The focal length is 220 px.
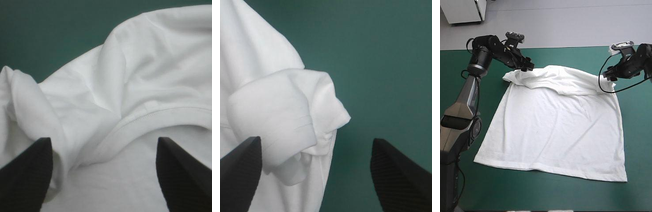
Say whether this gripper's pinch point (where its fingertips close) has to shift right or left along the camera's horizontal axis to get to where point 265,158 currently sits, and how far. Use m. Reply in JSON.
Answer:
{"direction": "left", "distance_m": 0.043}

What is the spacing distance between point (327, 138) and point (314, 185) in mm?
56

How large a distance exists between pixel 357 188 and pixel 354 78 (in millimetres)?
114

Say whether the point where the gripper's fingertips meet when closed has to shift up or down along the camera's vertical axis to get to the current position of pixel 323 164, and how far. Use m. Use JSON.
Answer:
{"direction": "down", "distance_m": 0.033}

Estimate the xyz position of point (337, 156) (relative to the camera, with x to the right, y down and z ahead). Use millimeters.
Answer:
(12, 52, 232)

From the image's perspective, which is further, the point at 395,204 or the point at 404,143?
the point at 404,143

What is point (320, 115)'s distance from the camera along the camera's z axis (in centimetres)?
20.2

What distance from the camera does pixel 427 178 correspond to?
8.4 centimetres

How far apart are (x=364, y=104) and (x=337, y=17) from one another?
0.335 feet

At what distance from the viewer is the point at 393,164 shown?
95 millimetres

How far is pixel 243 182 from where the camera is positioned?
3.78 inches

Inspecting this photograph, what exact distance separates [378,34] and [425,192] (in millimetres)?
201

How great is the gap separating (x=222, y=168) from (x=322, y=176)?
0.506 feet

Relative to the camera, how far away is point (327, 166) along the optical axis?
8.88 inches

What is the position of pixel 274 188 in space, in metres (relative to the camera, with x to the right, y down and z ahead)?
(-0.053, 0.084, 0.226)

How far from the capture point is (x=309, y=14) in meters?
0.241

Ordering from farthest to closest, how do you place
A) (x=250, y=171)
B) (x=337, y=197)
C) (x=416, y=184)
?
(x=337, y=197)
(x=250, y=171)
(x=416, y=184)

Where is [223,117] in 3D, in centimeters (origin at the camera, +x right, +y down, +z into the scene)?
(-10.7, 1.2, 22.6)

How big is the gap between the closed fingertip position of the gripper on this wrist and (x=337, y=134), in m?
0.111

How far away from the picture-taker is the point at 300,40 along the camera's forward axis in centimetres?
23.8

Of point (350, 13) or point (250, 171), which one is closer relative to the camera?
point (250, 171)

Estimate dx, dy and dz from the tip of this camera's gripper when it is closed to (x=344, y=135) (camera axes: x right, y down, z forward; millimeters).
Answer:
(25, 5, 110)

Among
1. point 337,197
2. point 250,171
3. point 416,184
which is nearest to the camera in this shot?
point 416,184

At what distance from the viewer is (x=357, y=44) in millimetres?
240

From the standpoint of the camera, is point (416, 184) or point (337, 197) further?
point (337, 197)

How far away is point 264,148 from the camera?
0.560 ft
